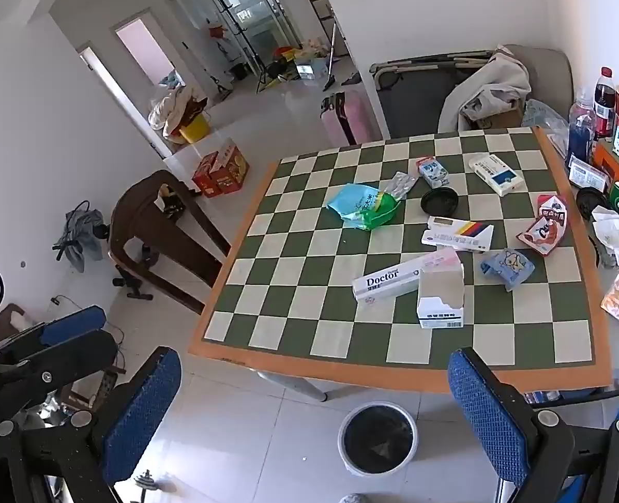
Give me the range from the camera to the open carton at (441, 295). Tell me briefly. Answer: About 48.3 cm.
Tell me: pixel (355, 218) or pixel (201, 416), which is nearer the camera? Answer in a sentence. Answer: Pixel (355, 218) is closest.
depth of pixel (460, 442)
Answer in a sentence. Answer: I'd estimate 92.9 cm.
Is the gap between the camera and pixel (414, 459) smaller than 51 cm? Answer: No
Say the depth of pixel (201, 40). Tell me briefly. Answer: 431.3 cm from the camera.
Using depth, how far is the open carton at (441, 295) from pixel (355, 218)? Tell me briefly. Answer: Estimated: 31.6 cm.
